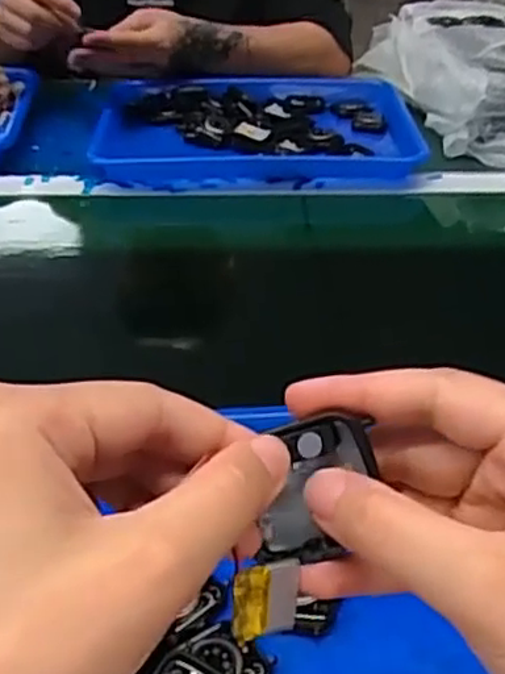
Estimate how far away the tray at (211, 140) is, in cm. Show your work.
Edges: (89, 148), (427, 142)
Real size ≈ 35.4 cm
Size in the image = √((427 − 89)² + (148 − 142)²) = 338 px
Focal length ≈ 810 px
Distance = focal length × real size / size in the image = 810 × 35.4 / 338 = 84.8 cm
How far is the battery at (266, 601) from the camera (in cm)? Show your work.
Edges: (296, 559), (239, 642)
Real size ≈ 2.6 cm
Size in the image = √((296 − 239)² + (642 − 559)²) = 101 px
Distance = focal length × real size / size in the image = 810 × 2.6 / 101 = 20.9 cm
